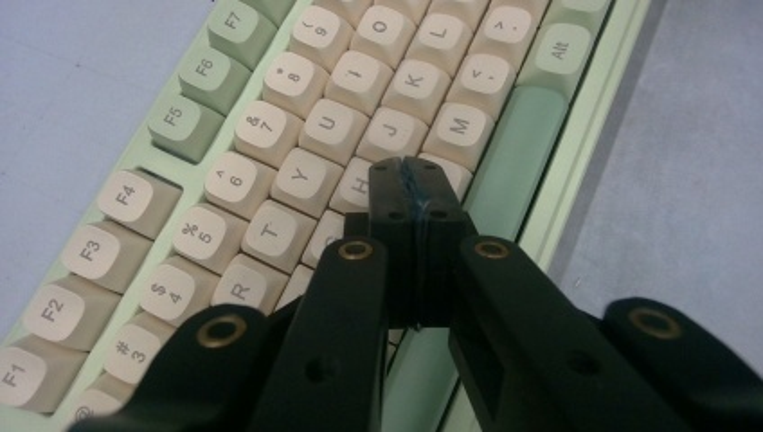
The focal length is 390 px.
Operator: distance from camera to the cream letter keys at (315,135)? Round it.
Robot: ~0.12 m.
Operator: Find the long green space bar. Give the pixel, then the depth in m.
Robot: (502,153), 0.11 m
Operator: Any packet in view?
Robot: No.
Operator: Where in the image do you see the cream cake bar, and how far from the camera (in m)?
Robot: I can't see the cream cake bar here.
